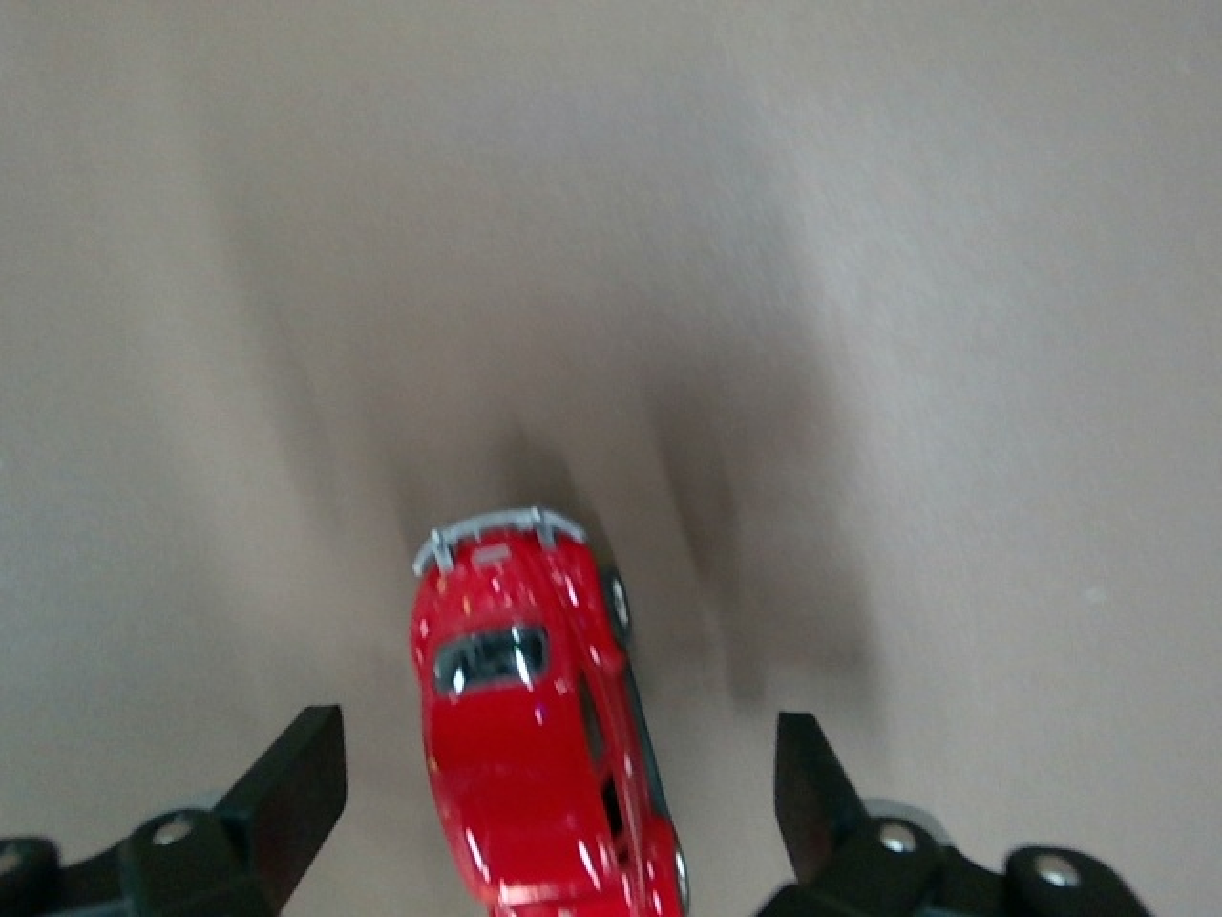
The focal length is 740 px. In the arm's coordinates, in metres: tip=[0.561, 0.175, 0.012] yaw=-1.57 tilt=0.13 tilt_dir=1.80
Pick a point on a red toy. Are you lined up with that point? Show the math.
Red toy: pixel (545, 782)
Spot straight below the gripper: (567, 730)
Gap right in the picture ≈ 0.000 m
Gap up in the picture ≈ 0.001 m
Picture right, in the arm's axes = (cos(yaw), sin(yaw)) = (cos(-1.57), sin(-1.57)) = (0.001, -1.000)
Picture up, in the arm's axes = (-sin(yaw), cos(yaw)) = (1.000, 0.001)
Move = gap right × picture right + gap up × picture up = 0.000 × (0.001, -1.000) + 0.001 × (1.000, 0.001) = (0.001, 0.000) m
Target = tip + move = (0.561, 0.175) + (0.001, 0.000) = (0.562, 0.175) m
Distance to move = √(0.001² + 0.000²) = 0.001 m
Lined up (within 0.02 m)? 0.001 < 0.02, so yes
